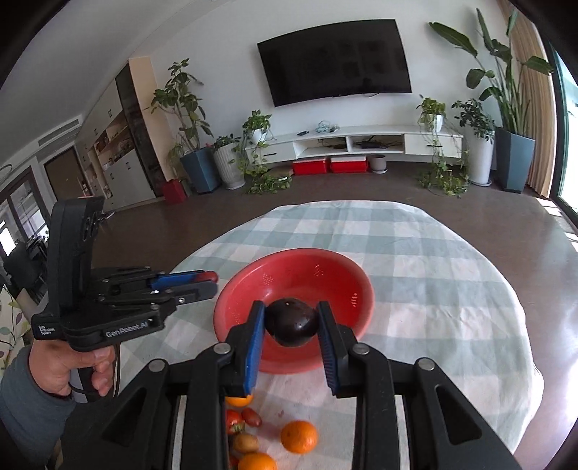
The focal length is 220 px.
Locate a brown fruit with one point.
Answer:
(245,443)

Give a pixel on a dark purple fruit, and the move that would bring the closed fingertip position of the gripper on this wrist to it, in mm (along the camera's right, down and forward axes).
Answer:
(292, 321), offset (0, -2, -24)

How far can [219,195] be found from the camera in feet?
7.81

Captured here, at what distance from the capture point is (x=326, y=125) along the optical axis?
1891mm

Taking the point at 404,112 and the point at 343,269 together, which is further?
the point at 404,112

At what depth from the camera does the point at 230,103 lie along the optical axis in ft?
6.62

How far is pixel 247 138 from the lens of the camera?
2.05 metres

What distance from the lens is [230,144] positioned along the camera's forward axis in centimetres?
208.6

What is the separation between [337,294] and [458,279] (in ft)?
0.67

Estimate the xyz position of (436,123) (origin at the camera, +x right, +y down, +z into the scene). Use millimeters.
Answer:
(1164, -1011, 1248)

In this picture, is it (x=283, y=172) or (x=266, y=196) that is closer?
(x=266, y=196)

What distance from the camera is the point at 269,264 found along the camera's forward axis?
33.7 cm

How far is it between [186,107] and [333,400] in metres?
2.84

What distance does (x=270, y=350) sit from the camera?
26.9 cm

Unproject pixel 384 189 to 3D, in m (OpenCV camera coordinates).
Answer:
(0.745, -0.486, 1.594)

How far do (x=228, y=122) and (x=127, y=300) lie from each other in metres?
2.60

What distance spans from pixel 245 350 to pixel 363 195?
5.498ft

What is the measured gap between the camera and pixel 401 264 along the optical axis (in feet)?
1.11

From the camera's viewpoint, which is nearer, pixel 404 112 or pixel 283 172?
pixel 404 112
